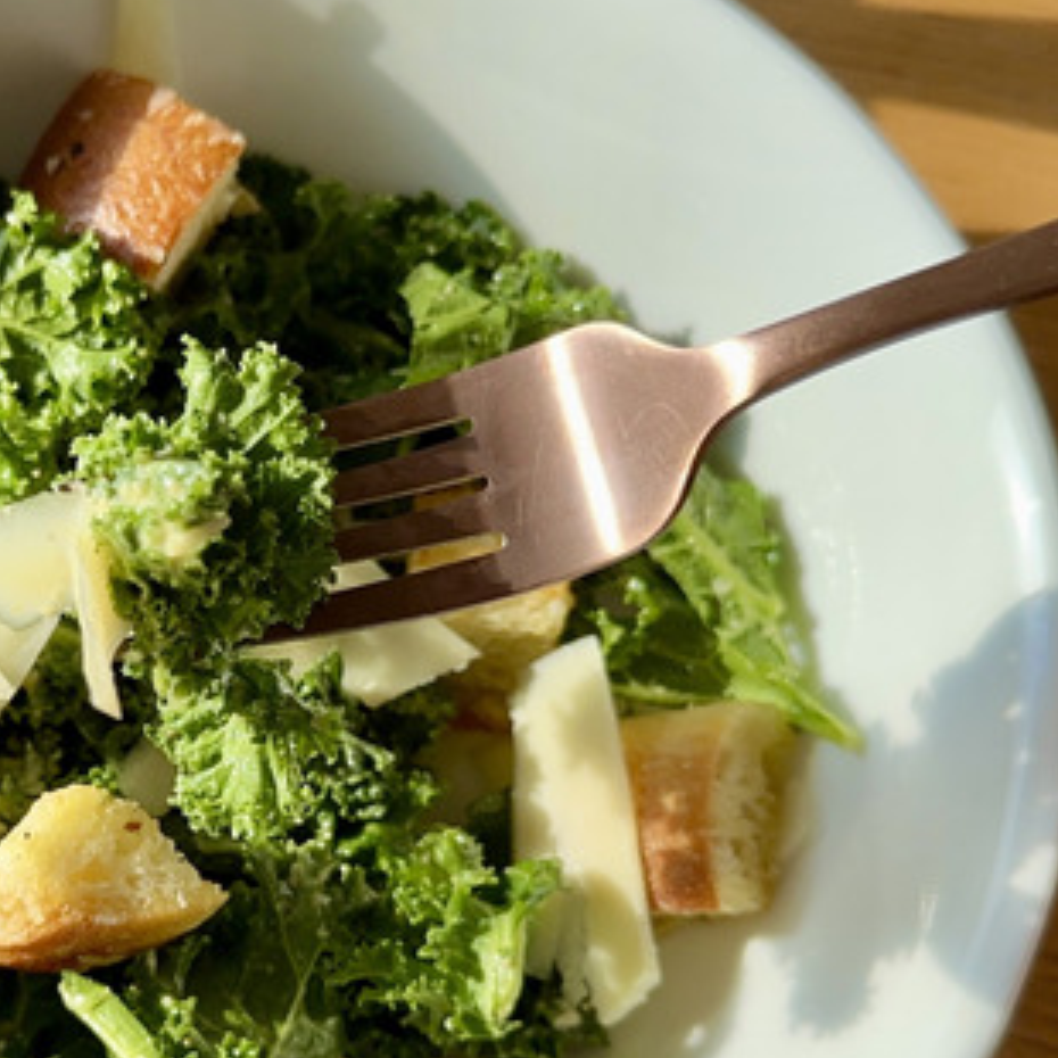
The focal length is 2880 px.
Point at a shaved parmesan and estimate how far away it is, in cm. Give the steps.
Position in the image: (581, 827)
Edge pixels: (554, 650), (612, 1022)
Size in pixels = sqrt((612 - 554)**2 + (1022 - 650)**2) = 376 px
Real size ~ 4.4 cm
Distance = focal length * real size / size in pixels = 2880 * 4.4 / 376 = 33.7 cm
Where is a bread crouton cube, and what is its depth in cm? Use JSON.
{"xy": [73, 889], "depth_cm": 32.1}
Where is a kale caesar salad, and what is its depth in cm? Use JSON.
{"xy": [138, 697], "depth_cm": 34.1}
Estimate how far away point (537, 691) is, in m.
0.344
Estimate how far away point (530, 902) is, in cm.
32.8
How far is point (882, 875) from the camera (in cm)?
33.6
